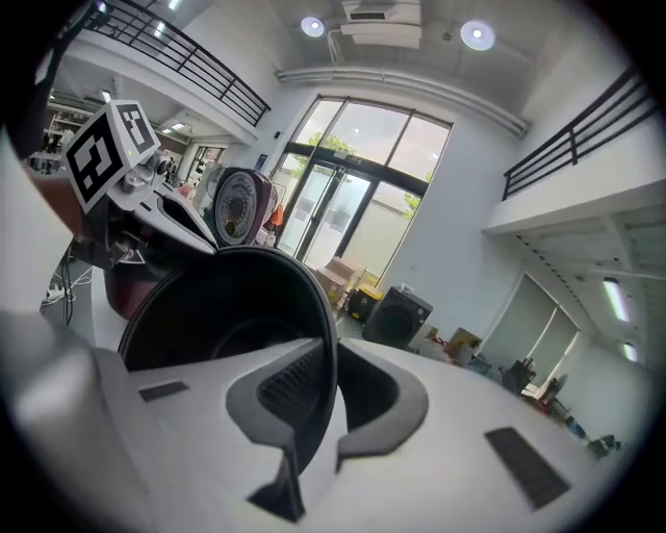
farther from viewpoint point (230, 191) vs point (456, 352) ... point (456, 352)
point (314, 255) range from camera ... 3.4 m
range to point (414, 304) ... 1.7 m
est. distance point (376, 163) to point (292, 122) ... 2.5 m
point (200, 181) depth value ... 3.6 m
camera range to point (376, 163) ... 2.8 m
est. distance point (230, 191) to point (314, 255) ... 3.0 m
